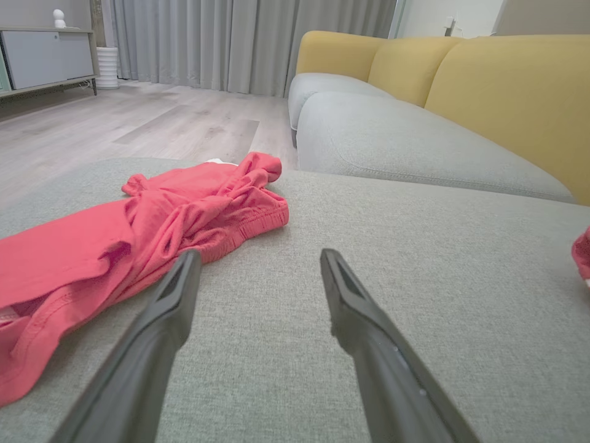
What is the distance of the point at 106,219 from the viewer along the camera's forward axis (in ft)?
0.671

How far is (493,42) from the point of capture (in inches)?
47.61

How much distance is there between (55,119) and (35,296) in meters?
2.218

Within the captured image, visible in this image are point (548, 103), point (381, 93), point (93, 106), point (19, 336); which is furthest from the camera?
point (93, 106)

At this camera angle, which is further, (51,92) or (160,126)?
(51,92)

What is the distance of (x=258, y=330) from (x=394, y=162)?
570mm

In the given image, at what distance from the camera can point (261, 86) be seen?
3487 mm

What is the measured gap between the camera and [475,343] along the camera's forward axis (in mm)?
208

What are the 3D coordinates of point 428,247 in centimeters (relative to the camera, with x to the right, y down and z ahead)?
(12.3, 2.5, 29.5)

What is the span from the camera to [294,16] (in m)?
3.196

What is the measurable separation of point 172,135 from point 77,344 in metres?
1.795

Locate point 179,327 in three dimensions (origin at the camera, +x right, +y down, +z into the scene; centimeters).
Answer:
(-3.1, 2.9, 7.8)

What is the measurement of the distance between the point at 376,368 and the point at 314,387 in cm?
11.4

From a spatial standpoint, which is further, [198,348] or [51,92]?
[51,92]

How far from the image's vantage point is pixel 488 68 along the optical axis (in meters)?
1.174

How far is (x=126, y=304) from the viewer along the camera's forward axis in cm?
18.6

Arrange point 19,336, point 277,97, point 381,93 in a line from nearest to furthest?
point 19,336 → point 381,93 → point 277,97

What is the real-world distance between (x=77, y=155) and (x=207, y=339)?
153.1cm

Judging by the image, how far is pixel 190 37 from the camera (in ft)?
10.396

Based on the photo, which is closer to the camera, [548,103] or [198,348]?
[198,348]

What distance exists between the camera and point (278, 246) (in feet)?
0.862

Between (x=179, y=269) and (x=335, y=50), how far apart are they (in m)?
2.858

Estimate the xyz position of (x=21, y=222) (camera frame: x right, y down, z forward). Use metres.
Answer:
(-0.261, 0.000, 0.255)
